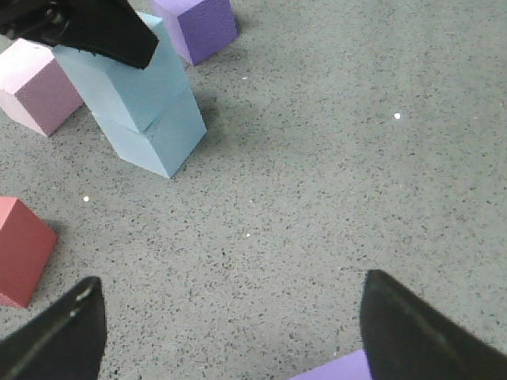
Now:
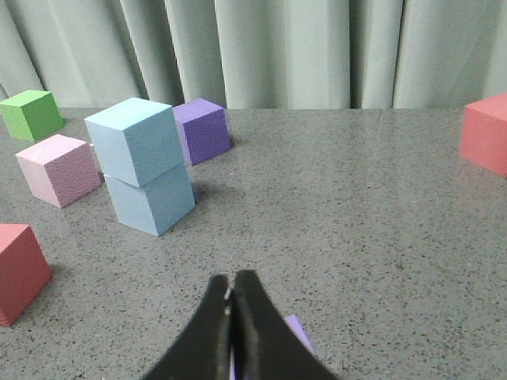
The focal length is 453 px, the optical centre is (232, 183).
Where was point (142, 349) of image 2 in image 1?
[177, 336]
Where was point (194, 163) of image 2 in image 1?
[195, 63]
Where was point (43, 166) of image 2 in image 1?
[14, 95]
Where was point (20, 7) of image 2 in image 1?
out of view
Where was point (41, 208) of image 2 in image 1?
[25, 137]
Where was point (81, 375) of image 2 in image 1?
[117, 371]
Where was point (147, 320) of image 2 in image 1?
[177, 298]
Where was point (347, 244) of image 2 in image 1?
[397, 187]
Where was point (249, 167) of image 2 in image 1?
[264, 67]
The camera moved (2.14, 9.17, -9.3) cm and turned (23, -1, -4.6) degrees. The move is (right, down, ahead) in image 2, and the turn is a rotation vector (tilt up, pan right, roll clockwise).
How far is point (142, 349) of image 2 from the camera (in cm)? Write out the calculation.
Match in image 1: (177, 336)
Lens distortion: small
With the camera's turn undone = (177, 336) rotated by (-23, 1, 4.6) degrees = (148, 578)
Shift in y = 578 − 349 = 229 px
Pixels from centre = 578 − 183 = 395 px
Depth = (focal length × move down − pixels from centre × move ahead) / shift = (453 × 9.17 − 395 × (-9.3)) / 229 = (4154.01 − (-3673.5)) / 229 = 7827.51 / 229 = 34.2 cm
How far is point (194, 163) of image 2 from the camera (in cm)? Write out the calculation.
Match in image 1: (195, 63)
Lens distortion: small
With the camera's turn undone = (195, 63) rotated by (-23, 1, 4.6) degrees = (206, 246)
Shift in y = 246 − 163 = 83 px
Pixels from centre = 246 − 183 = 63 px
Depth = (focal length × move down − pixels from centre × move ahead) / shift = (453 × 9.17 − 63 × (-9.3)) / 83 = (4154.01 − (-585.9)) / 83 = 4739.91 / 83 = 57.1 cm
